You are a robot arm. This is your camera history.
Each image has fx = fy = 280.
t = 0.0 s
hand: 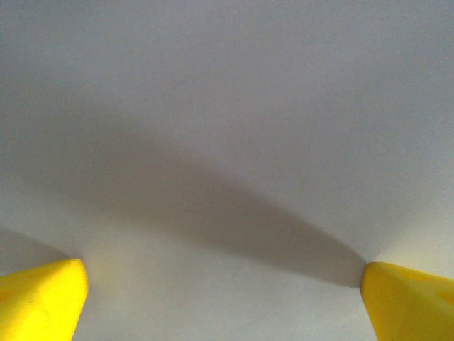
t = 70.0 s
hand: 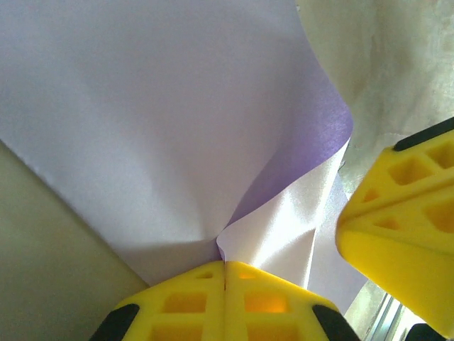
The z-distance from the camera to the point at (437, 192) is 8.0 centimetres.
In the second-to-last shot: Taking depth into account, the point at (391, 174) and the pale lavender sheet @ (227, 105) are 5.1 centimetres apart.
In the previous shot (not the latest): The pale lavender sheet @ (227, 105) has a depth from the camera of 7.4 centimetres.
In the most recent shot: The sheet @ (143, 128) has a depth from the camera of 7.0 centimetres.
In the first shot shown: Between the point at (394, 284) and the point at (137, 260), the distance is 7.8 centimetres.
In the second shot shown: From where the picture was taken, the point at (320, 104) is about 12.0 centimetres away.
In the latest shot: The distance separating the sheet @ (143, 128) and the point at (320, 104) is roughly 8.2 centimetres.
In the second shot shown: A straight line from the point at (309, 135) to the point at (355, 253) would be 5.1 centimetres long.
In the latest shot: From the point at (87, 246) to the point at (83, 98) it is 3.4 centimetres.
